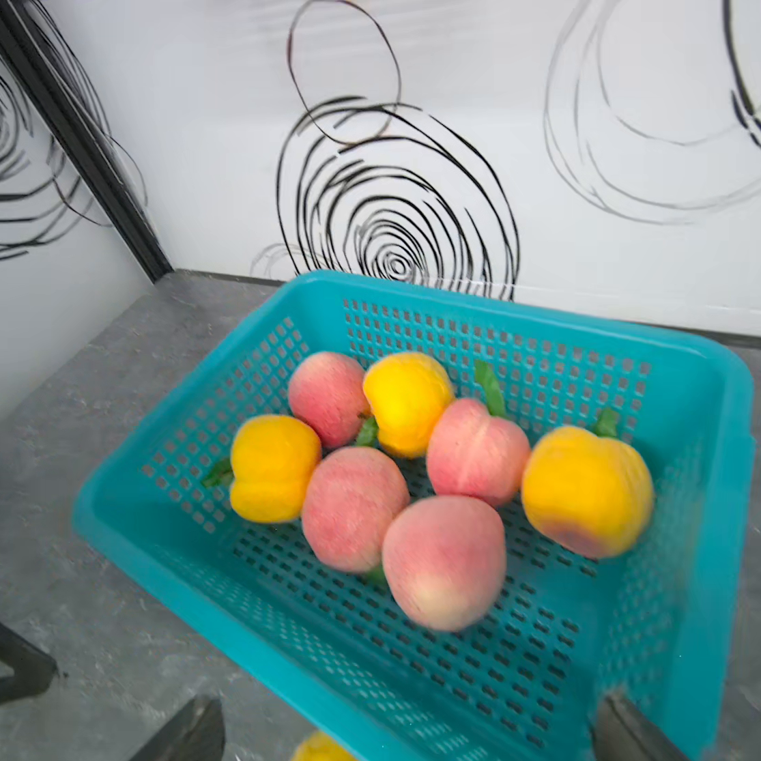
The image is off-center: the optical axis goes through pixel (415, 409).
In mm, how far is the green leaf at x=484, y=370 from the fingertips along x, y and z, given camera axes x right, y down, z forward? Positive values mean it lies in that axis's positive direction from the fingertips.
=> (46, -74, 214)
